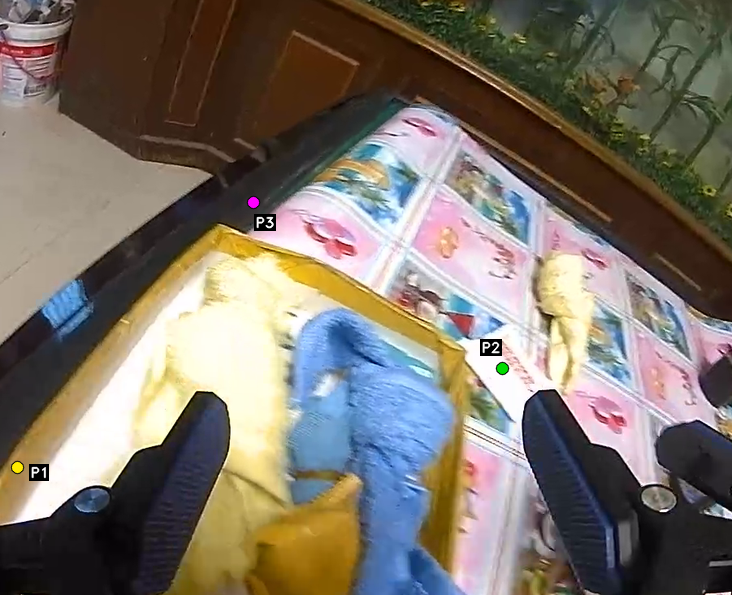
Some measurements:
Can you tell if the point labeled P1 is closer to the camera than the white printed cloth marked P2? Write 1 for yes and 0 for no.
1
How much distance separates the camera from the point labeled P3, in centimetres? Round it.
40
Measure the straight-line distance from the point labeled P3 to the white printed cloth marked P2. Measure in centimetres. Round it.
24
